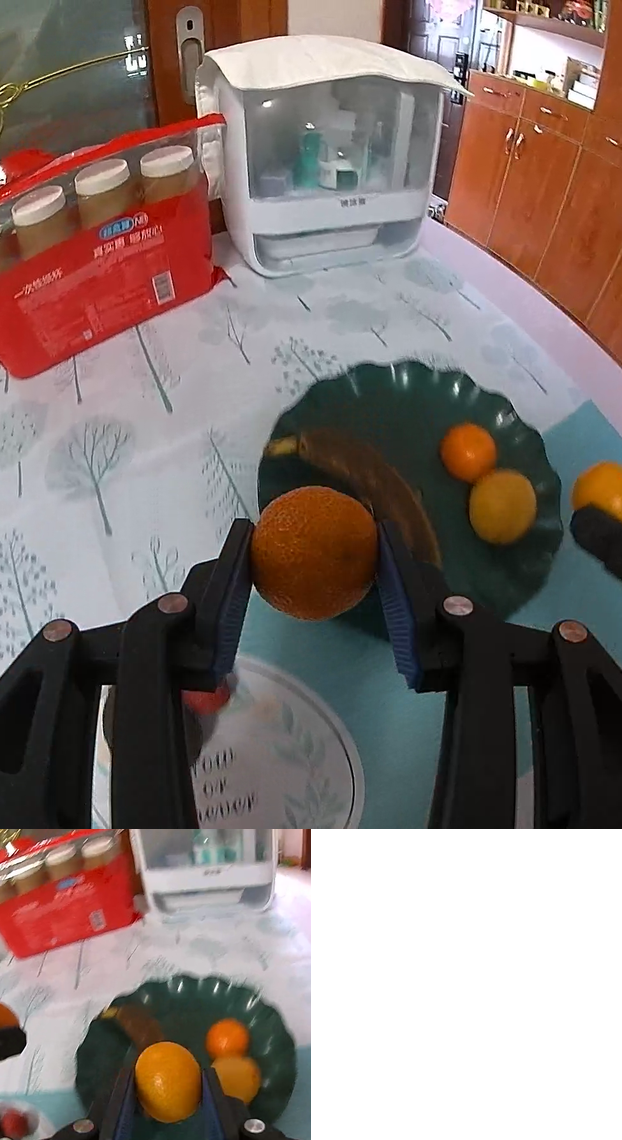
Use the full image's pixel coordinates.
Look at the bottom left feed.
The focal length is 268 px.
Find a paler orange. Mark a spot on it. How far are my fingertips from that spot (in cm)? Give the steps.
Where the fingertips would meet: pixel (169, 1078), depth ≈ 12.9 cm
Paler orange: pixel (168, 1081), depth ≈ 10.4 cm
Ahead = object depth − fingertip depth = 10.4 − 12.9 = -2.5 cm
Right of the fingertips ≈ -0.1 cm
Down from the fingertips ≈ -0.6 cm
Total distance = √(ahead² + right² + down²) = √((-2.5)² + (-0.1)² + (-0.6)²) = 2.6 cm
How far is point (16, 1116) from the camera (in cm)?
24.4
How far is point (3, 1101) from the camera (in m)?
0.286
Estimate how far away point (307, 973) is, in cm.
36.4
